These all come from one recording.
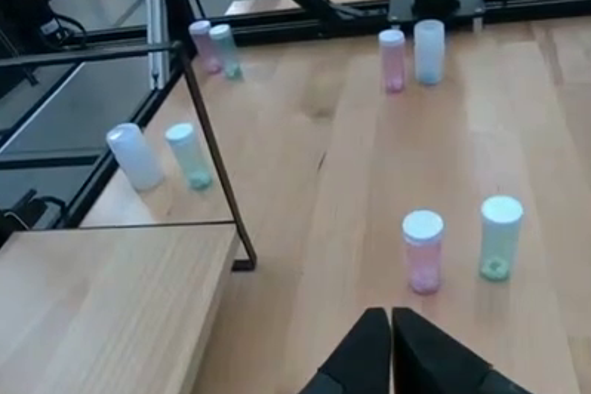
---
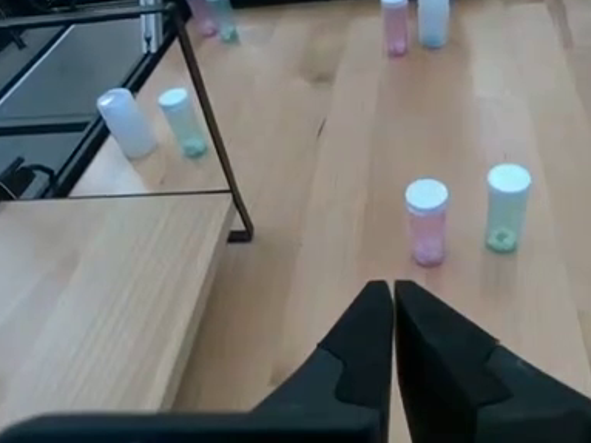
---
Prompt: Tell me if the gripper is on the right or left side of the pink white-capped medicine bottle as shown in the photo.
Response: Left

